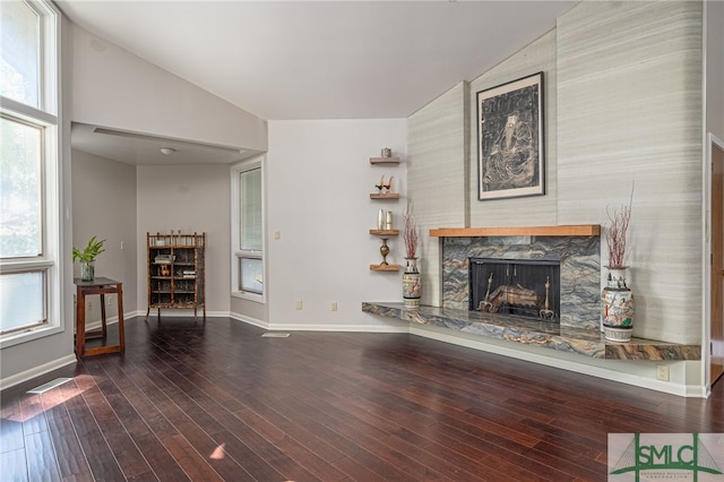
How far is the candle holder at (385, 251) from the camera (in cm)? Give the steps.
Edges: (385, 237), (385, 265)
True size ≈ 34.6 cm
Size in pixels = 265 - 237 = 28 px
Focal length ≈ 400 px
Distance = focal length · true size / size in pixels = 400 · 34.6 / 28 = 494.3 cm
